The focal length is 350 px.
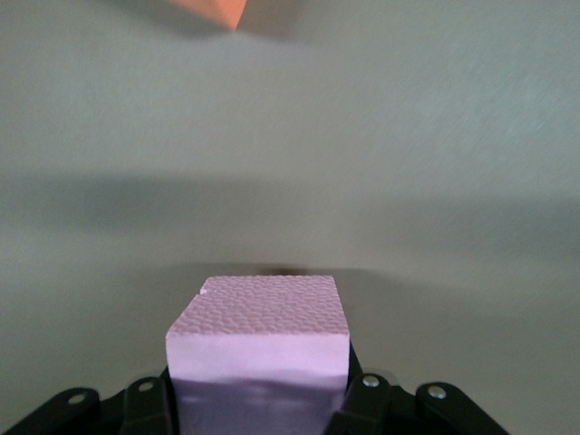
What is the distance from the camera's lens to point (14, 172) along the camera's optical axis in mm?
206

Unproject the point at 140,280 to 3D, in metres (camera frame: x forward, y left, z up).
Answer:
(0.212, 0.093, -0.037)

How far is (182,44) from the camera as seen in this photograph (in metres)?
0.19

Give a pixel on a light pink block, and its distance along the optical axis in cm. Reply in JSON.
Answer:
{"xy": [260, 350], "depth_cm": 11.7}

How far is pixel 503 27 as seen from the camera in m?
0.18

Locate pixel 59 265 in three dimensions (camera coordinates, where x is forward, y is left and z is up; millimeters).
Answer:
(215, 144, -29)

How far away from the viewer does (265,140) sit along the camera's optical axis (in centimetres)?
19.5

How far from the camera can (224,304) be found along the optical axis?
14.1cm

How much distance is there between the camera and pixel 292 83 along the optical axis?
0.19 meters

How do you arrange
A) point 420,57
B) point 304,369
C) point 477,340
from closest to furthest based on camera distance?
point 304,369, point 420,57, point 477,340

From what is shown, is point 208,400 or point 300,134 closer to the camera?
point 208,400

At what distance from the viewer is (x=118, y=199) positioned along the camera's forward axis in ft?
0.67

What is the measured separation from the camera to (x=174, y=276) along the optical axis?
0.21 m

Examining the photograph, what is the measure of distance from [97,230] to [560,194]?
10.38 inches

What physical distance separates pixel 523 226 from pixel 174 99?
0.21 meters

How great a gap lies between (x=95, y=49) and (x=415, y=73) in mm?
173

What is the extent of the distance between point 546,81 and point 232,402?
21.1cm

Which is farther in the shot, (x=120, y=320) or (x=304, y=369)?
(x=120, y=320)
